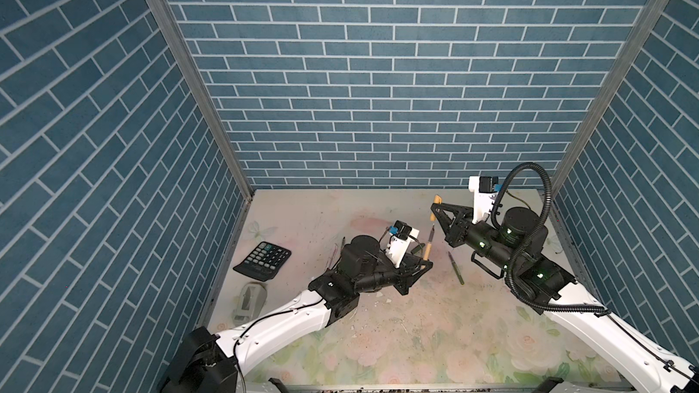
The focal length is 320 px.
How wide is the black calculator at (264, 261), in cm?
13.1
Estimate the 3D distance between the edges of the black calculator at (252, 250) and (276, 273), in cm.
12.1
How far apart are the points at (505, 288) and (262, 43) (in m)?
0.981
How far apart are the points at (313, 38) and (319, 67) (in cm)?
7.7
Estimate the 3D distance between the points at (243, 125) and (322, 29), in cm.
41.8
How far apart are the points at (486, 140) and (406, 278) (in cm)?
66.5
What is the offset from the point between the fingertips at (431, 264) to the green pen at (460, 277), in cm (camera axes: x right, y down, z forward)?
12.6, 7.6, 25.6
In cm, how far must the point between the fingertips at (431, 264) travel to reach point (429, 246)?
5.0
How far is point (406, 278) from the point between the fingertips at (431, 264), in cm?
10.3
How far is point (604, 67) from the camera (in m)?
0.905
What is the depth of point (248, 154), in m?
1.130
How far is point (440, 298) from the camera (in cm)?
95.9
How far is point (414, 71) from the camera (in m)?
0.912
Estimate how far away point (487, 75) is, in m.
0.920
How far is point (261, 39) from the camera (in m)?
0.847
